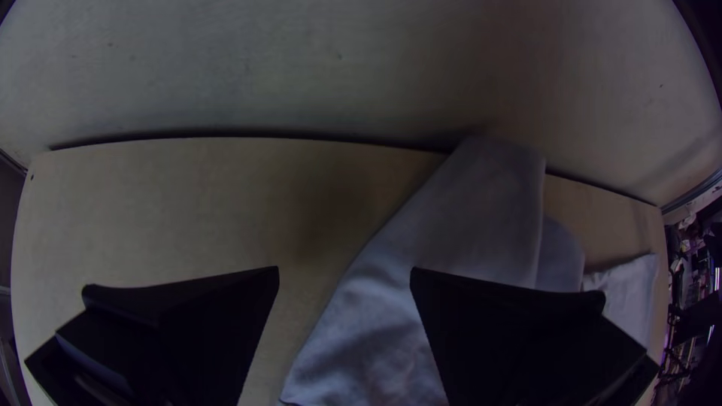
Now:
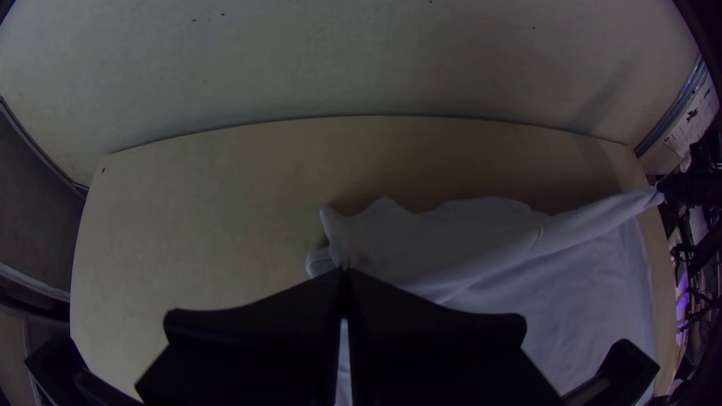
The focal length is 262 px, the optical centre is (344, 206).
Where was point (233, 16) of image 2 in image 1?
out of view
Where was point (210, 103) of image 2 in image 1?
[140, 86]
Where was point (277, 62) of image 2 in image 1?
[257, 12]
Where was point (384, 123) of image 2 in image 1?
[444, 161]
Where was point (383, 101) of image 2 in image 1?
[448, 119]
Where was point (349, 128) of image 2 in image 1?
[383, 162]
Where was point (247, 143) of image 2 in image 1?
[191, 168]
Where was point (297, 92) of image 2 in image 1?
[294, 77]
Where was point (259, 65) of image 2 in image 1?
[219, 19]
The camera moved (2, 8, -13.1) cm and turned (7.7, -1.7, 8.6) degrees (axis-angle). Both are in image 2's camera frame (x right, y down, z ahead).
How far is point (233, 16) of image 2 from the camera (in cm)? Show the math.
Same point in image 1: out of view, so can't triangulate
Depth by eye ≈ 17.5 cm
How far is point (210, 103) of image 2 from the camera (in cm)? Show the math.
Same point in image 1: (140, 86)
Lens distortion: too large to triangulate
Depth by eye ≈ 25.8 cm
